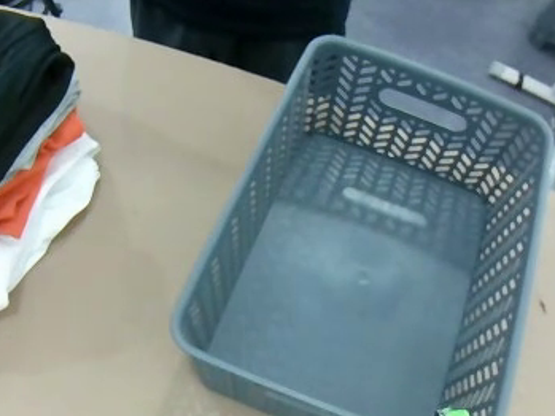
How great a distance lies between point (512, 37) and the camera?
2.038m

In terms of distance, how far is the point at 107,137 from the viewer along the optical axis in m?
0.571

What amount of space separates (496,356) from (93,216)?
0.371 metres

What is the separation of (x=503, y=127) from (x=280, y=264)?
0.234m

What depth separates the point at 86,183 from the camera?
51.3 centimetres

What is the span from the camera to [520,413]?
0.456 m

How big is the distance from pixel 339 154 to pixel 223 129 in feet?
0.393

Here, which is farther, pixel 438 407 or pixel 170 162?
pixel 170 162

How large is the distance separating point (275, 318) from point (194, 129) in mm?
216

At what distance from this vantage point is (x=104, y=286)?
489mm

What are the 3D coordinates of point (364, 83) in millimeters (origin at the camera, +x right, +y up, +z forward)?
(78, 114, 512)

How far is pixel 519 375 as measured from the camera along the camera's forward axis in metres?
0.475

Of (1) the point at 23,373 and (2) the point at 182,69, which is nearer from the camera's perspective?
(1) the point at 23,373

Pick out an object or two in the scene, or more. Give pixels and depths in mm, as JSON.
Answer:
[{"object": "grey basket", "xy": [363, 273], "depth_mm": 511}]

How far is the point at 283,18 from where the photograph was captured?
76.3 centimetres

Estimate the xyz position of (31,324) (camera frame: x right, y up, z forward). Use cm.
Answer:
(-21.5, -9.6, 46.5)

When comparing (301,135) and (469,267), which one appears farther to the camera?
(301,135)

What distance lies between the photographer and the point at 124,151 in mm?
563
